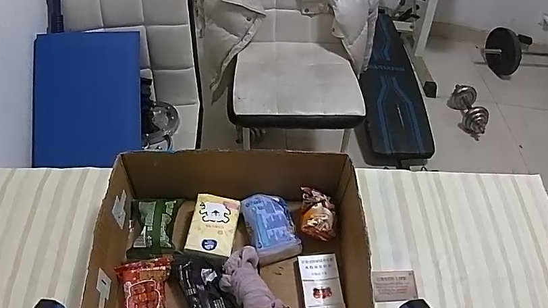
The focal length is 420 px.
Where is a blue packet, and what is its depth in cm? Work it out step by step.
Position in the image: (271, 220)
Opposite edges: (258, 193), (282, 260)
Span in the image = sqrt((282 - 258)^2 + (260 - 193)^2) = 71 px
Real span ≈ 10.4 cm
Distance from the camera = focal length * real span / span in the image = 420 * 10.4 / 71 = 61.5 cm
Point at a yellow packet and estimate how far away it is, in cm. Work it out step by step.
Position in the image: (214, 223)
Opposite edges: (191, 220), (236, 230)
Span in the image = sqrt((236 - 191)^2 + (230 - 220)^2) = 46 px
Real span ≈ 6.4 cm
Distance from the camera = focal length * real span / span in the image = 420 * 6.4 / 46 = 58.4 cm
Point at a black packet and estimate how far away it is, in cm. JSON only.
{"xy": [200, 292], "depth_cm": 52.9}
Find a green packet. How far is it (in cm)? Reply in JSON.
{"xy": [156, 221], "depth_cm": 57.4}
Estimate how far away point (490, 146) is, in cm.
168.6
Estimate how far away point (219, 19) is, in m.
1.367
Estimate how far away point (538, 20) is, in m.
2.016
